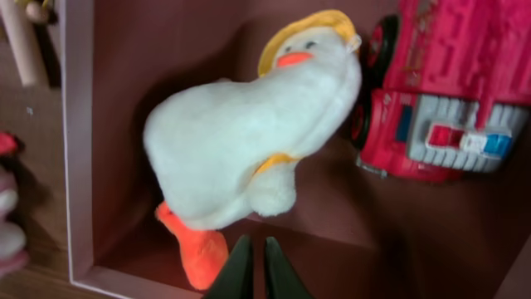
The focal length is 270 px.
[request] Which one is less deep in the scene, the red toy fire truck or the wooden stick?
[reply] The red toy fire truck.
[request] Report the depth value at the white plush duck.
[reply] Roughly 11.9 cm.
